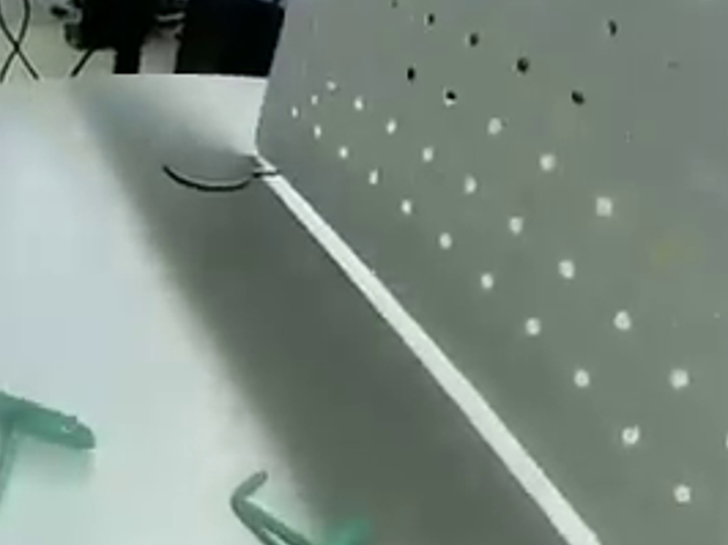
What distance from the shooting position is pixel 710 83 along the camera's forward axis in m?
0.14

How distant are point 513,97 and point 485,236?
0.173 feet

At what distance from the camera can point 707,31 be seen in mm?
134

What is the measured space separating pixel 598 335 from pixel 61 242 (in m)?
0.22

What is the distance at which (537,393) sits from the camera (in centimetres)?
19.8

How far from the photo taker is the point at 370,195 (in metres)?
0.26

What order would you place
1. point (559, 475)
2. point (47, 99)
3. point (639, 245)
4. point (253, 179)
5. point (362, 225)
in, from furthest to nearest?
1. point (47, 99)
2. point (253, 179)
3. point (362, 225)
4. point (559, 475)
5. point (639, 245)

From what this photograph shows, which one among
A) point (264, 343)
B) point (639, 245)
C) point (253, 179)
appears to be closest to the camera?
point (639, 245)

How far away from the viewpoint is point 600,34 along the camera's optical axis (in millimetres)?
163

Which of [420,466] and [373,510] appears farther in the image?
[420,466]

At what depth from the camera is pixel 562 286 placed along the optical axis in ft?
0.61

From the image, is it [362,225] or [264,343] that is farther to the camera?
[362,225]

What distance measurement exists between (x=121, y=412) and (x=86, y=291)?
67mm

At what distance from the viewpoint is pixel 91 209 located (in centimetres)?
26.6

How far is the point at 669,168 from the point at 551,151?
0.04 metres

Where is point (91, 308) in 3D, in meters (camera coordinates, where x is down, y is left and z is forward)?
(0.011, 0.106, 0.209)

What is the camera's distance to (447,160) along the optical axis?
0.22m

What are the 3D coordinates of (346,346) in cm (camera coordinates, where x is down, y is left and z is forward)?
(3.0, 0.7, 23.6)

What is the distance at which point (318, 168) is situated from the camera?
294mm

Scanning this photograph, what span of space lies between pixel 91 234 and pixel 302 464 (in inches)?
5.94

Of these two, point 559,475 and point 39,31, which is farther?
point 39,31

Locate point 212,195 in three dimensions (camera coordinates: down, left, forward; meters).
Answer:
(-0.044, 0.082, 0.308)

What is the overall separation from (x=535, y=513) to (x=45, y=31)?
155.39 inches
